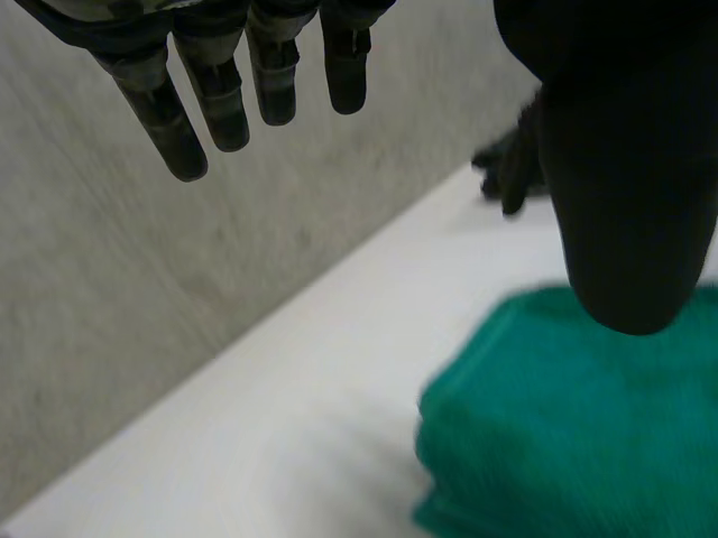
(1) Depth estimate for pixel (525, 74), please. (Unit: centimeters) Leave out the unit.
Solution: 100.9
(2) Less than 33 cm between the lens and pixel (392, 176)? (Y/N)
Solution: N
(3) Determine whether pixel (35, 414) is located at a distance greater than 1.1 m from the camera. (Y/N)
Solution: N
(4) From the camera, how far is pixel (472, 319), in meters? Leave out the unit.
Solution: 0.399
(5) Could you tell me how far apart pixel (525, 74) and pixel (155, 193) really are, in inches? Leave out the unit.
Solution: 33.5
